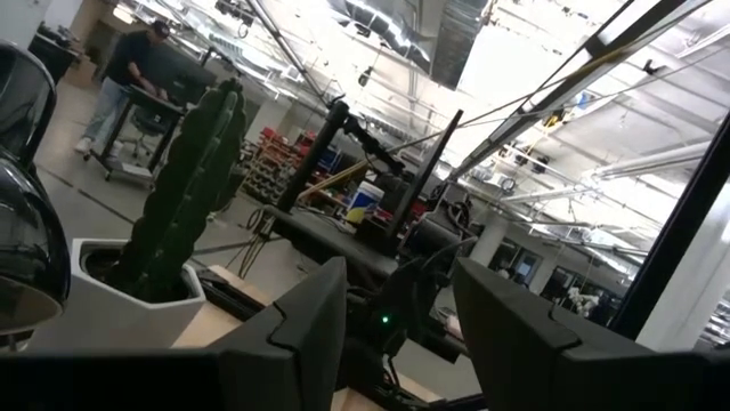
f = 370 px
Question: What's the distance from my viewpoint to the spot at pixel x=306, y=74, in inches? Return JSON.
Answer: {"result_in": 188.6}

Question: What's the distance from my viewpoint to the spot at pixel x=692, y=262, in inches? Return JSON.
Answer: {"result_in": 124.1}

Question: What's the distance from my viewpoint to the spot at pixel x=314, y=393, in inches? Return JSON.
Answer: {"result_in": 2.6}

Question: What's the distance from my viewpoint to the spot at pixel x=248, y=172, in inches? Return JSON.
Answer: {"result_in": 179.2}

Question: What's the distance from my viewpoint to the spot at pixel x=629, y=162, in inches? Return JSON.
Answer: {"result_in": 153.7}

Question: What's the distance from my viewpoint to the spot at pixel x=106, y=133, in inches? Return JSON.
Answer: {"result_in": 140.2}

